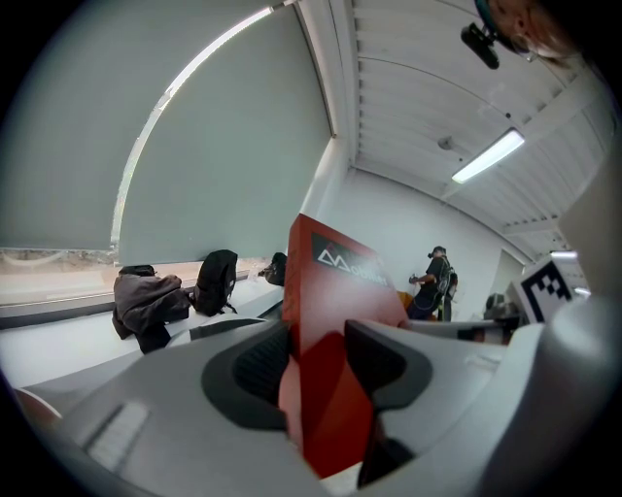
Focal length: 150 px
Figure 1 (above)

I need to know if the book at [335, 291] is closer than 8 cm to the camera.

No

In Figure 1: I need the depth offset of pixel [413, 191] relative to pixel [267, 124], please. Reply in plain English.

The camera's distance to pixel [413, 191] is greater than its distance to pixel [267, 124] by 173 cm.

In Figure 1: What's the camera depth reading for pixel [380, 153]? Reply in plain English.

The estimated depth of pixel [380, 153] from the camera is 225 cm.

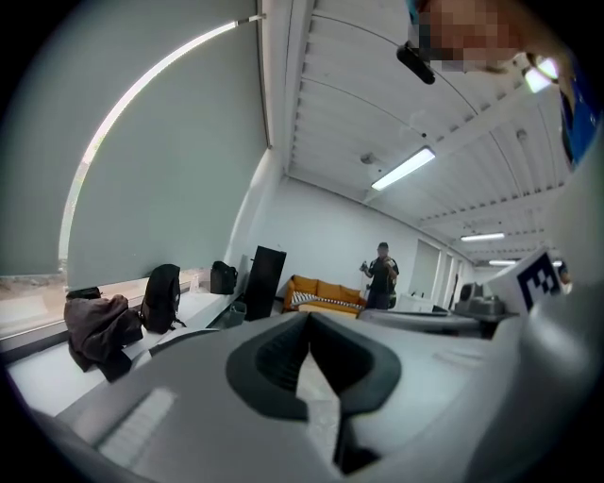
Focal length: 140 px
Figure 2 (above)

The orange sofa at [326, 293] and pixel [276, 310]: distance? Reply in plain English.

The actual distance between the orange sofa at [326, 293] and pixel [276, 310] is close to 101 cm.

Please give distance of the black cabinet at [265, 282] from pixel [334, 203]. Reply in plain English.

Taking depth into account, the black cabinet at [265, 282] and pixel [334, 203] are 232 cm apart.

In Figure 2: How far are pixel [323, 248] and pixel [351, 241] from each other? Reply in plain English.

The Euclidean distance from pixel [323, 248] to pixel [351, 241] measures 69 cm.

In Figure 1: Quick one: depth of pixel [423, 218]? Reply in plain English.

The distance from the camera to pixel [423, 218] is 247 cm.

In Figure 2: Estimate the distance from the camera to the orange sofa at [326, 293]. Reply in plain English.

The depth of the orange sofa at [326, 293] is 272 cm.

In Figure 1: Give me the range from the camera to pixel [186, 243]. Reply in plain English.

The estimated depth of pixel [186, 243] from the camera is 63 cm.

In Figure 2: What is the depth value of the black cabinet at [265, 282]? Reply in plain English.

The distance from the camera to the black cabinet at [265, 282] is 178 cm.

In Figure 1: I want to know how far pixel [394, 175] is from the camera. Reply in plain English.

Seen from the camera, pixel [394, 175] lies at a depth of 251 cm.

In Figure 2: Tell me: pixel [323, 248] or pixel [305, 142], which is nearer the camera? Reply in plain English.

Depth-wise, of pixel [323, 248] and pixel [305, 142], the nearer is pixel [305, 142].

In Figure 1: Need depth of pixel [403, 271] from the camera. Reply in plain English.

From where the picture was taken, pixel [403, 271] is about 253 cm away.

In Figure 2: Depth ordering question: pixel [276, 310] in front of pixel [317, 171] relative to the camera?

Yes

